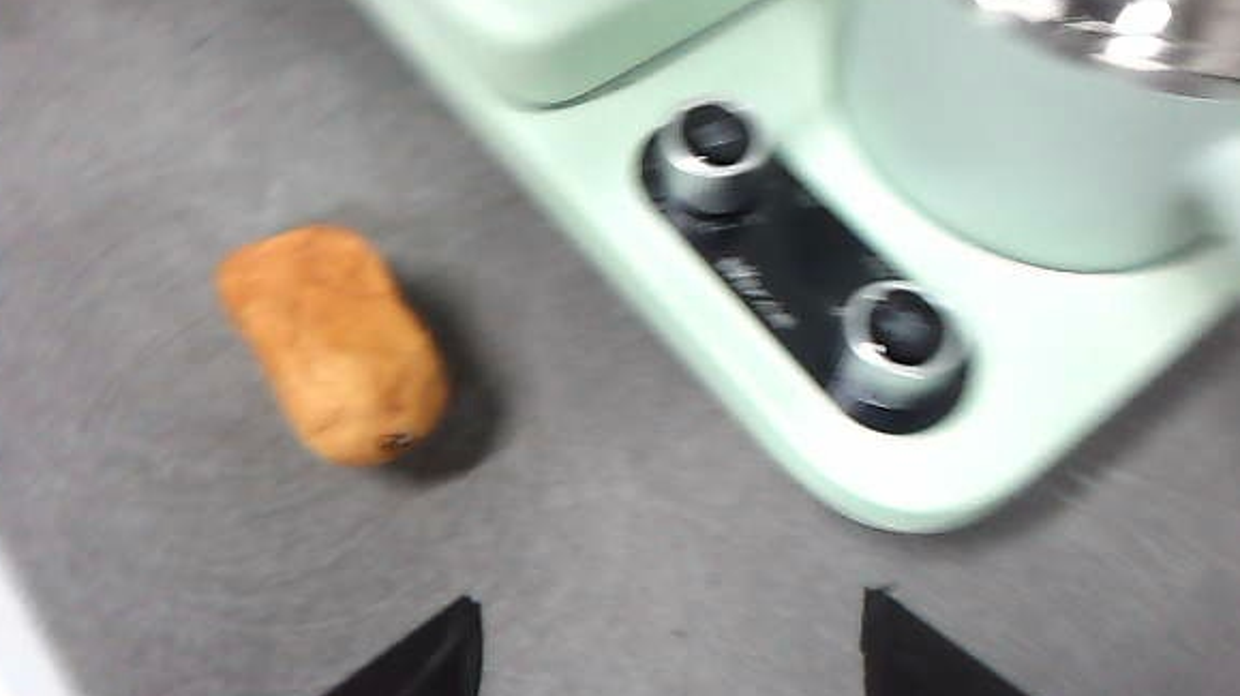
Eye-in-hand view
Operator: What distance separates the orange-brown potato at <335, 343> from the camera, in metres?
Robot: 0.289 metres
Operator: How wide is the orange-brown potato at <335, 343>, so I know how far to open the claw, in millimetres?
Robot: 48 millimetres
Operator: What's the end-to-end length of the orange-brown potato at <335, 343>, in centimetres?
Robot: 8.2 centimetres
